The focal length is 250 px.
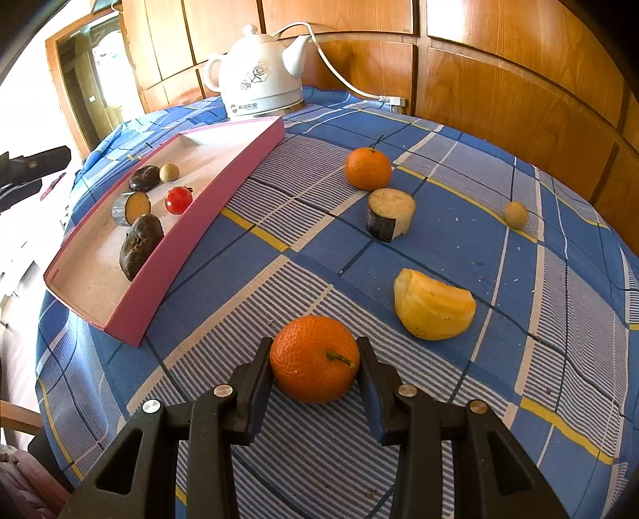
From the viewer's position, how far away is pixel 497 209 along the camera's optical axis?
18.7 centimetres

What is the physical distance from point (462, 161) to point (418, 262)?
0.195 metres

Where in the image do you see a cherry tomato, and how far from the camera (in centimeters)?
(178, 200), 18.2 centimeters

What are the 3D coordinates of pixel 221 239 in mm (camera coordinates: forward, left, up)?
(176, 71, 30)

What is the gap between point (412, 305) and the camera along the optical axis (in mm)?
115

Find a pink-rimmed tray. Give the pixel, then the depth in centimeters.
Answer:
[223,188], 18.9 centimeters

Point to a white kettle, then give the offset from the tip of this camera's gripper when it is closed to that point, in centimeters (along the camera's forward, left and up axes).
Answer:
[259, 80], offset (16.4, 9.0, 35.8)

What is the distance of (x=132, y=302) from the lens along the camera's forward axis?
116 mm

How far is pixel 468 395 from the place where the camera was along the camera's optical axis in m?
0.101

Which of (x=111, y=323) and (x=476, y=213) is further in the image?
(x=476, y=213)

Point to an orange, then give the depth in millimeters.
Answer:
(314,358), 91 millimeters

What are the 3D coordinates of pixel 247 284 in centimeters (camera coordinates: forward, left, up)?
(15.0, 4.2, -0.3)

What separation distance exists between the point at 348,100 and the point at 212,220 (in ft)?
1.364

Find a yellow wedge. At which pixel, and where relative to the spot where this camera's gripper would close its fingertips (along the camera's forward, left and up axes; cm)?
(433,306), offset (-2.0, -5.7, 2.3)

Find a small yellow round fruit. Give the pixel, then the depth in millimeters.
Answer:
(169, 172), 232 millimeters

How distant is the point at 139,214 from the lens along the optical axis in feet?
0.616

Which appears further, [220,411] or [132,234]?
[132,234]

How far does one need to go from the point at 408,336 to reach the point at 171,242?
158 mm

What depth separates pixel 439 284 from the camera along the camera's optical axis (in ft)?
0.372

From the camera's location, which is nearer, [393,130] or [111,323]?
[111,323]

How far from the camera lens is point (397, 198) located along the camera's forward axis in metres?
0.160

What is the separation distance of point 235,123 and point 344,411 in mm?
354

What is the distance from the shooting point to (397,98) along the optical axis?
335 mm
